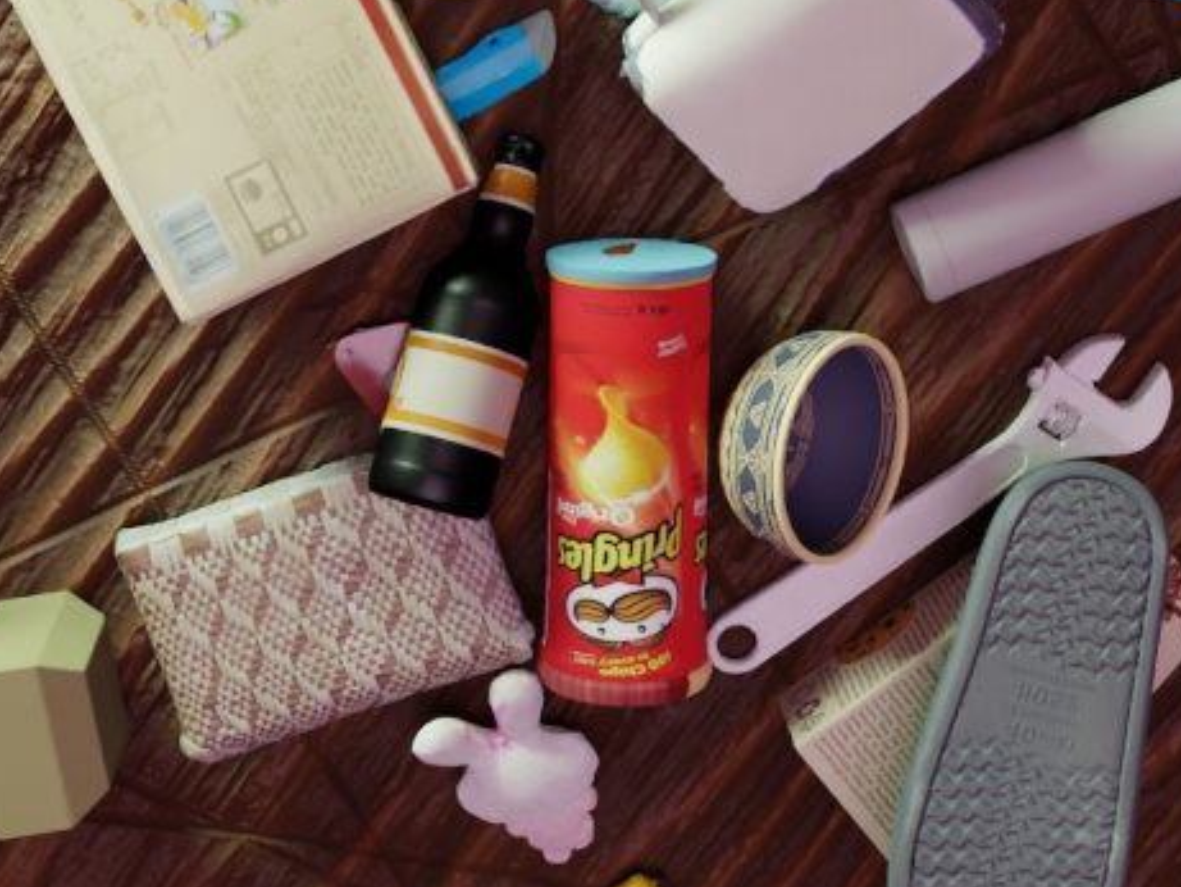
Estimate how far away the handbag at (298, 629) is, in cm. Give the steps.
Opposite edges: (151, 648), (495, 535)
Physical span parallel to the image plane ≈ 18.0 cm
Span in pixels = sqrt((495 - 151)^2 + (648 - 535)^2) = 362 px
Focal length ≈ 2350 px
Distance = focal length * physical span / span in pixels = 2350 * 18.0 / 362 = 116.9 cm
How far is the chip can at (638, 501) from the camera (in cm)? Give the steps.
Opposite edges: (629, 237), (623, 707)
Physical span parallel to the image plane ≈ 22.8 cm
Span in pixels = sqrt((629 - 623)^2 + (707 - 237)^2) = 470 px
Distance = focal length * physical span / span in pixels = 2350 * 22.8 / 470 = 114.0 cm
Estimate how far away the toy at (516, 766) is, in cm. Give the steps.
Opposite edges: (441, 717), (559, 864)
Physical span parallel to the image plane ≈ 9.7 cm
Span in pixels = sqrt((559 - 441)^2 + (864 - 717)^2) = 189 px
Distance = focal length * physical span / span in pixels = 2350 * 9.7 / 189 = 120.6 cm
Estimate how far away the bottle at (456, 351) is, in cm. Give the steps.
Opposite edges: (524, 135), (419, 507)
Physical span parallel to the image plane ≈ 18.3 cm
Span in pixels = sqrt((524 - 419)^2 + (507 - 135)^2) = 387 px
Distance = focal length * physical span / span in pixels = 2350 * 18.3 / 387 = 111.1 cm
